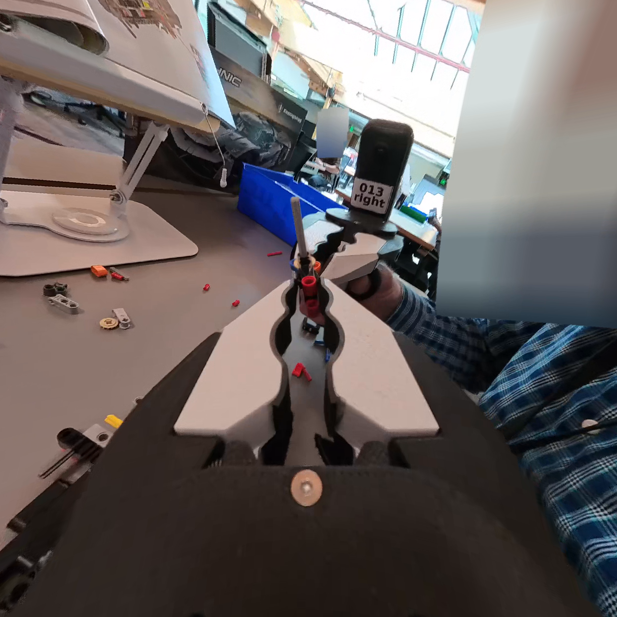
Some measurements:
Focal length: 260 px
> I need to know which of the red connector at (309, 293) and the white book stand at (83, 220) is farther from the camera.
the white book stand
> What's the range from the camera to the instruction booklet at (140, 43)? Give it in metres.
0.259 metres
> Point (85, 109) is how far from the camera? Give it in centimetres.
330.9 centimetres
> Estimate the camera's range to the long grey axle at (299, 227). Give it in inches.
5.2 inches
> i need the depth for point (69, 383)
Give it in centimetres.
18.2 centimetres
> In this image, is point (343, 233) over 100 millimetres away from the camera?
yes
